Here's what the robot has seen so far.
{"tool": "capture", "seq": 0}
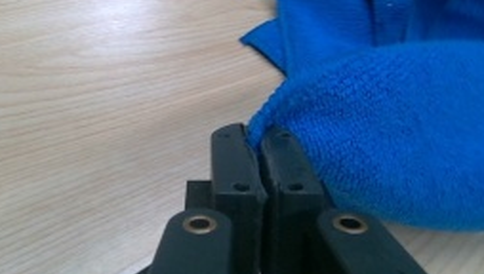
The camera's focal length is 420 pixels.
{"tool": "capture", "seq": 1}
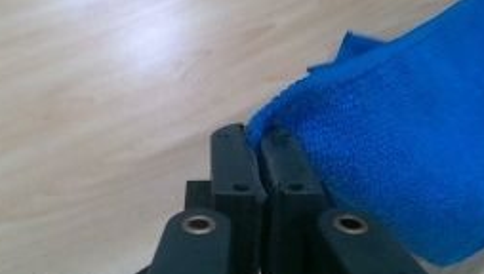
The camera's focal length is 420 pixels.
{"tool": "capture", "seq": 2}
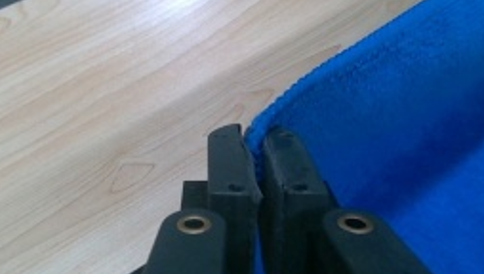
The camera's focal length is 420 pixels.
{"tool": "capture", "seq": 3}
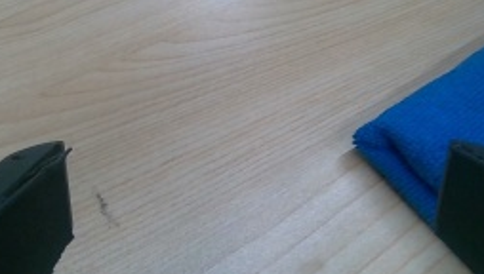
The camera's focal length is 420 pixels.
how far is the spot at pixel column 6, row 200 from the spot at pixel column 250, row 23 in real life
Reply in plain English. About 16.8 cm, straight-line.
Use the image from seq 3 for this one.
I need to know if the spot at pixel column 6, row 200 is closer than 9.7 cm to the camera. Yes
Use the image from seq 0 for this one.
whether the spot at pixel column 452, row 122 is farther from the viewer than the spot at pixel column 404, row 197 Yes
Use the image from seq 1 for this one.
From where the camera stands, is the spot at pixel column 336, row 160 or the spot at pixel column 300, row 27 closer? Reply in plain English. The spot at pixel column 336, row 160 is nearer.
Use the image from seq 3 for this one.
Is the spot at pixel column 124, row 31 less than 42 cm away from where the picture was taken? Yes
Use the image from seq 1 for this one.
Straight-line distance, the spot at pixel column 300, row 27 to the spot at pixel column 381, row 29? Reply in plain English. Close to 7.7 cm.
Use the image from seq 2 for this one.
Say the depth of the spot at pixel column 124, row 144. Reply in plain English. Roughly 25.8 cm from the viewpoint.
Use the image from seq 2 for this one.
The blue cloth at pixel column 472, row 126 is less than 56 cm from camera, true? Yes
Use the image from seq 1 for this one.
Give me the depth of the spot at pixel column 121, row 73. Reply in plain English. 28.3 cm, roughly.
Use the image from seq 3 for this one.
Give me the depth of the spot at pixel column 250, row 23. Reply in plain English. Maybe 21.3 cm.
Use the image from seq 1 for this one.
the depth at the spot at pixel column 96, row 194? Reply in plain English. It's roughly 21.7 cm from the lens.
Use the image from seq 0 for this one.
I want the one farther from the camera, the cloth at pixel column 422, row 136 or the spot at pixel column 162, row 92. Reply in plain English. Looks like the spot at pixel column 162, row 92.
